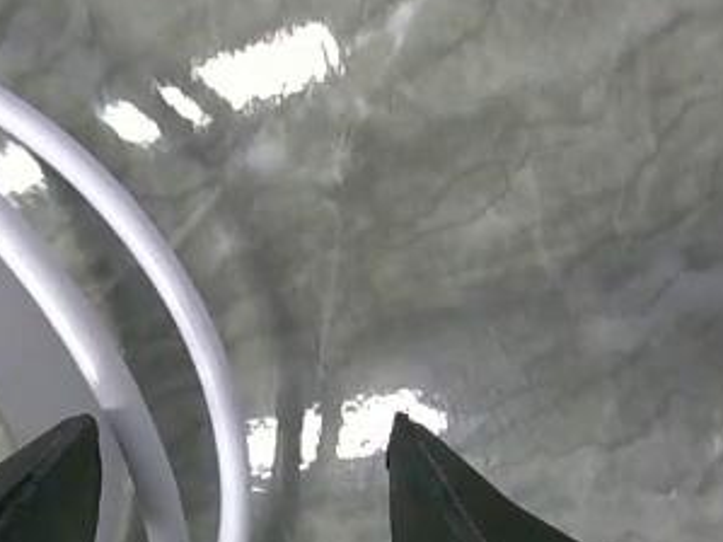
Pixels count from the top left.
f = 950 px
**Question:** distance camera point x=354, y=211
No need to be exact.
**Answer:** roughly 0.18 meters

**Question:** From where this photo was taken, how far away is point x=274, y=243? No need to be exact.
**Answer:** roughly 0.19 meters

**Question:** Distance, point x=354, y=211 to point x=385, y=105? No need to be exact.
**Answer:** roughly 0.02 meters

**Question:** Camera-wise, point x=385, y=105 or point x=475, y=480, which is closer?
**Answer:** point x=475, y=480

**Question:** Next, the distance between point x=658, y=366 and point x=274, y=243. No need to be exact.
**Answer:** roughly 0.08 meters

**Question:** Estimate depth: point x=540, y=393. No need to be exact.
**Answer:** roughly 0.18 meters

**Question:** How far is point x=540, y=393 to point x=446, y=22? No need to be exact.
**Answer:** roughly 0.07 meters

